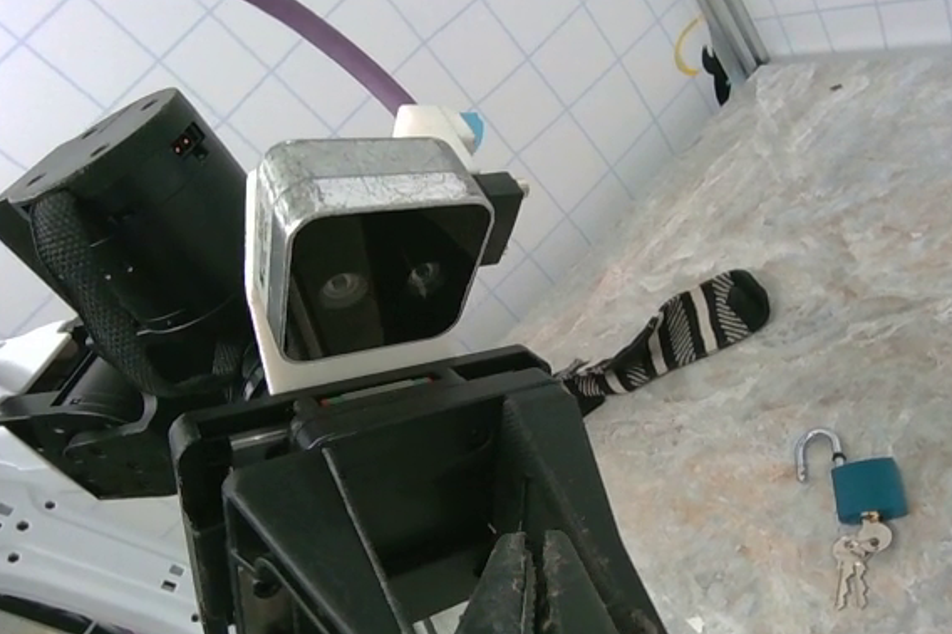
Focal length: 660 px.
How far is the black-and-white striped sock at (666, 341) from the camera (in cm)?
61.3
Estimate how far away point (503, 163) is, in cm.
78.1
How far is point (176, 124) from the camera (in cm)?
18.4
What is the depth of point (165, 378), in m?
0.209
